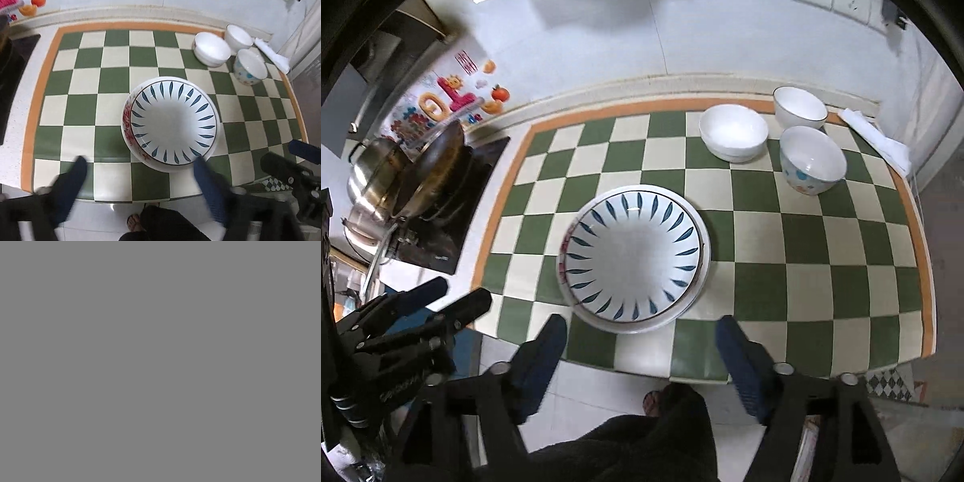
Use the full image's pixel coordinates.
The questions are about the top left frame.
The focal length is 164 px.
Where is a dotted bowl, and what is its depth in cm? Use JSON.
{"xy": [250, 66], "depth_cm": 39.9}
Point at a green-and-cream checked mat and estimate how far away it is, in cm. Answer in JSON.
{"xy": [85, 86], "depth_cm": 38.2}
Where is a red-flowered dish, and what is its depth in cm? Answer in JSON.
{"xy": [127, 118], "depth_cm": 30.6}
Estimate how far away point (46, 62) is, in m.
0.411
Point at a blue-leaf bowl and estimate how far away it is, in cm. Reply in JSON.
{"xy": [171, 120], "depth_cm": 34.1}
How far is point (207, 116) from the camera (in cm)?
32.8
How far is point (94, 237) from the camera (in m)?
0.817
